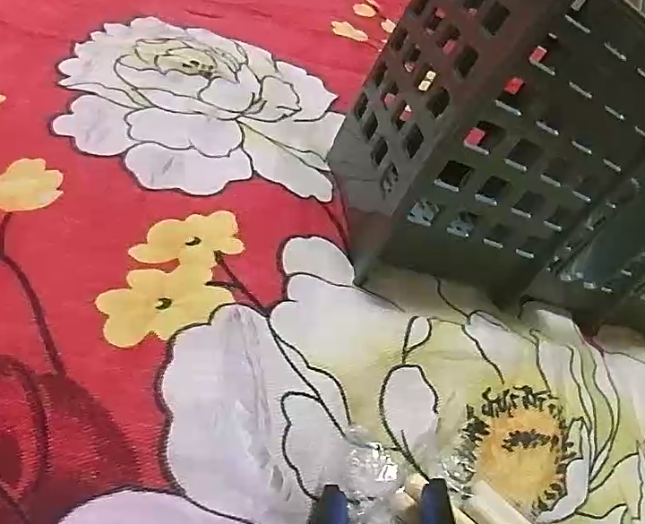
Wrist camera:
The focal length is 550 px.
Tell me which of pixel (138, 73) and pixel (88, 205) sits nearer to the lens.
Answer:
Pixel (88, 205)
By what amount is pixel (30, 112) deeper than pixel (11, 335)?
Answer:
1.8 in
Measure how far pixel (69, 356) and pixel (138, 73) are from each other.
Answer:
4.5 in
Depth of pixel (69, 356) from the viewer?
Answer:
4.2 in
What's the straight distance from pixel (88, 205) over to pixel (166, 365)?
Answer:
2.1 in
